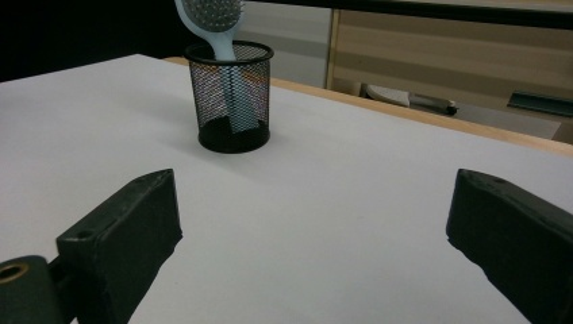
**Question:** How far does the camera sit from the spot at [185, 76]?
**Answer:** about 532 mm

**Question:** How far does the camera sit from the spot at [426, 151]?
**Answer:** about 332 mm

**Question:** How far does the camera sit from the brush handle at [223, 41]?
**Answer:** about 311 mm

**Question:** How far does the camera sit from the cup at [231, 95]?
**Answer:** about 282 mm

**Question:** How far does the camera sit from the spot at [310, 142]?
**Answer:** about 342 mm

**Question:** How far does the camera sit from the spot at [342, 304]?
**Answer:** about 175 mm

